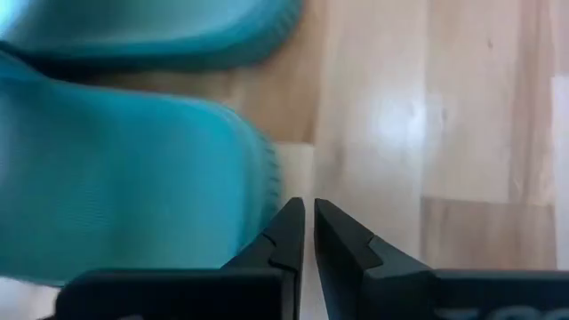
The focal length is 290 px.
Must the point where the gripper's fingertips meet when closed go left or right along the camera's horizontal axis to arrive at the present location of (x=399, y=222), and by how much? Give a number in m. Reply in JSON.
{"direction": "right", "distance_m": 0.034}

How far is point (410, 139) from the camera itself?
0.116m

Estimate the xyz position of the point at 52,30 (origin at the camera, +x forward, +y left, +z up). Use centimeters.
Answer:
(13.0, 10.8, 6.0)

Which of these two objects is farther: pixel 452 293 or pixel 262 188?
pixel 262 188

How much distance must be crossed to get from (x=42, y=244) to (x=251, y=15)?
0.125 m

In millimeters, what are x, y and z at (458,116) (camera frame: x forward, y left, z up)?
(113, -68, 18)

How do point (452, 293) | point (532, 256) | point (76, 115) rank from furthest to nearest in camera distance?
point (76, 115)
point (532, 256)
point (452, 293)

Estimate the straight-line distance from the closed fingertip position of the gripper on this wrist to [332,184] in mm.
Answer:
17

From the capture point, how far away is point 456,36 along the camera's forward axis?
0.119 meters

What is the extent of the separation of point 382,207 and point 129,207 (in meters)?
0.101

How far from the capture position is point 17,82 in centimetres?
12.0

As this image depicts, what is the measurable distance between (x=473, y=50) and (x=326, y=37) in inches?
2.40

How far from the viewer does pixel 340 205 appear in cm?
11.7

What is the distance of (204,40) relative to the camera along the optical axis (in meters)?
0.123

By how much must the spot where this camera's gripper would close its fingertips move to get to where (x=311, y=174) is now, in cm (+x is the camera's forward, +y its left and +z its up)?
(1.3, 0.0, 1.4)

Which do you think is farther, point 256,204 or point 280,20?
point 280,20

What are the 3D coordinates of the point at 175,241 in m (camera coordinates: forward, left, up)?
(0.109, 0.042, -0.030)

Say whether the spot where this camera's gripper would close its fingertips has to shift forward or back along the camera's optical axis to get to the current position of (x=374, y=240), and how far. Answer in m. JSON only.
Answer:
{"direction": "back", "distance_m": 0.038}

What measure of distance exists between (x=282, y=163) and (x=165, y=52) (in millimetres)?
72

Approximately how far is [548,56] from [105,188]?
182 mm

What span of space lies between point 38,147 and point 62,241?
0.134 feet

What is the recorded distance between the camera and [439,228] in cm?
10.7

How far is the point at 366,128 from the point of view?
0.121m

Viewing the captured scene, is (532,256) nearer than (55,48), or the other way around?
(532,256)

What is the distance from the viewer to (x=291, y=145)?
4.99 inches

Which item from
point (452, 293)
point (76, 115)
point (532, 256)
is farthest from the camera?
point (76, 115)

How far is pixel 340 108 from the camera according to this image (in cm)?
12.5
